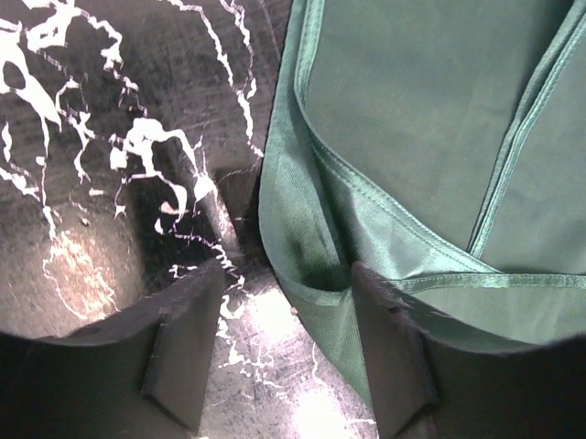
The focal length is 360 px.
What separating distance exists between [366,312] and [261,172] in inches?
2.93

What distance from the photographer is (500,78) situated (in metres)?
0.190

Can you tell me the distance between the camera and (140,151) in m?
0.140

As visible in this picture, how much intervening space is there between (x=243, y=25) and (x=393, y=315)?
12.5 centimetres

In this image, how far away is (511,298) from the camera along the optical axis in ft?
0.741

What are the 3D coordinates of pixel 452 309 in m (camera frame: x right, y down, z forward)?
(0.094, 0.051, 0.210)

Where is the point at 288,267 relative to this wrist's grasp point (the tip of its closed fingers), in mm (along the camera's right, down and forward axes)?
(-1, 2, 19)

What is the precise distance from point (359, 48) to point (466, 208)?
10.5 centimetres

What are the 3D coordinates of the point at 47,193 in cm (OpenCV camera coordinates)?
(-9.2, -1.1, 13.2)

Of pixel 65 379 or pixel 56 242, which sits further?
pixel 56 242

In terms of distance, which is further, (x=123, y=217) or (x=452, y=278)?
(x=452, y=278)

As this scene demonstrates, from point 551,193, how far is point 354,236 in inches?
5.67

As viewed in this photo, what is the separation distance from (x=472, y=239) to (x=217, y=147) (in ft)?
0.498

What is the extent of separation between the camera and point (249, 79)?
148mm

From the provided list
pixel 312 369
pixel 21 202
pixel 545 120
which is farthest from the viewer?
pixel 545 120

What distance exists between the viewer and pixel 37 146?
0.128m

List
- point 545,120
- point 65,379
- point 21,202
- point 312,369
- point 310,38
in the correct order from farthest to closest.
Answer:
point 545,120
point 312,369
point 310,38
point 21,202
point 65,379

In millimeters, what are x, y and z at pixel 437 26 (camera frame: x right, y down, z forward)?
(69, -96, 171)

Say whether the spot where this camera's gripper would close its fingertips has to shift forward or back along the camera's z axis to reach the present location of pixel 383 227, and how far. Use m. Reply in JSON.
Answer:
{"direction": "forward", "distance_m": 0.022}

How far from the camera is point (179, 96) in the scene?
0.141 m

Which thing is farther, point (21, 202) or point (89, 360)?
point (21, 202)

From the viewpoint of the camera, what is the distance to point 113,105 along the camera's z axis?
134mm

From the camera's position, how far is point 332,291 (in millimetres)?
176

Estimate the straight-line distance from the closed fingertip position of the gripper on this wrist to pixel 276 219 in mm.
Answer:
26

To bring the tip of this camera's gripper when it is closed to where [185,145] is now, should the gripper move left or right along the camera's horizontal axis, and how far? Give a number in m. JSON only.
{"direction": "left", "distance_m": 0.042}

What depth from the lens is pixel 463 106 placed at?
0.608ft

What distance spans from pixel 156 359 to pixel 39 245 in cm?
9.4
